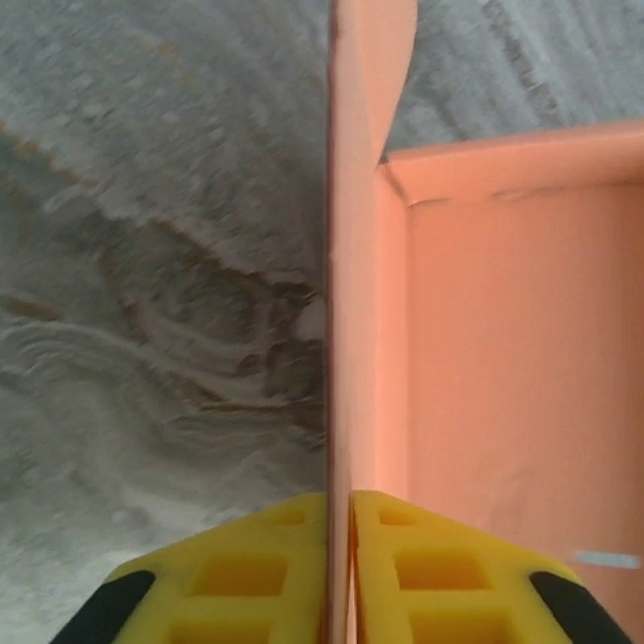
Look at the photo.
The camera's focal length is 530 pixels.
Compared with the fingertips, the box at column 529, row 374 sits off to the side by 0.071m to the right.
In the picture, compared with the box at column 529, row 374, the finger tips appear lower.
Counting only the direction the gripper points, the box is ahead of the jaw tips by 0.102m.
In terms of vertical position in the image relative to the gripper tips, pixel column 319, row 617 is further down.
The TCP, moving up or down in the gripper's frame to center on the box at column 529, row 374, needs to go 0.031m down.
